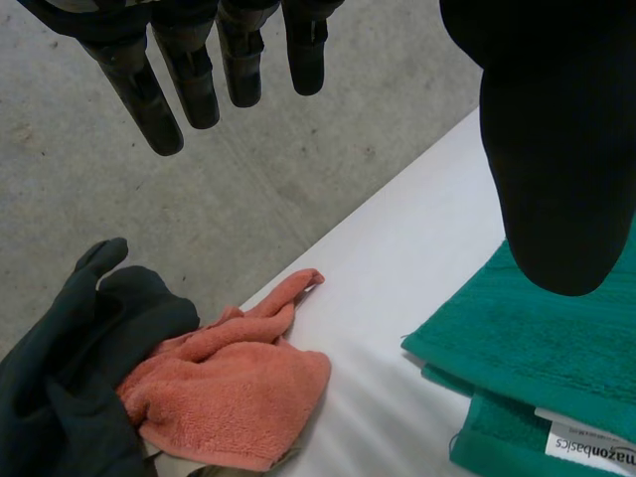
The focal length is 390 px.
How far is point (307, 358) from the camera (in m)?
0.347
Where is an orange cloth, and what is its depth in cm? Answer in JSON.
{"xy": [229, 388], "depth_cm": 28.3}
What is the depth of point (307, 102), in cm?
72.0
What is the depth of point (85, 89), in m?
0.586
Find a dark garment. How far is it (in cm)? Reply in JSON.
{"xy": [70, 368], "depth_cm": 29.5}
